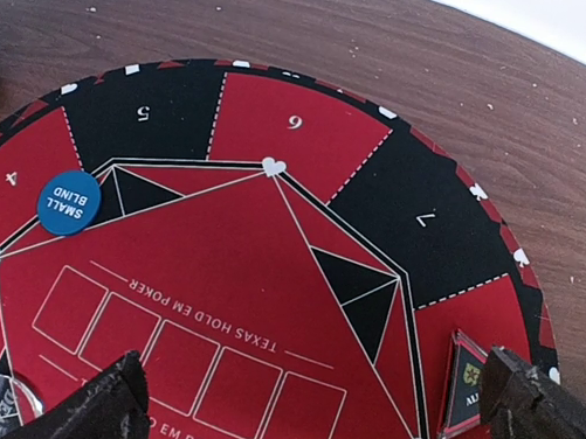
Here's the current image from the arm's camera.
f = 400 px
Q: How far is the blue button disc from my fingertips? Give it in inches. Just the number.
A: 8.5
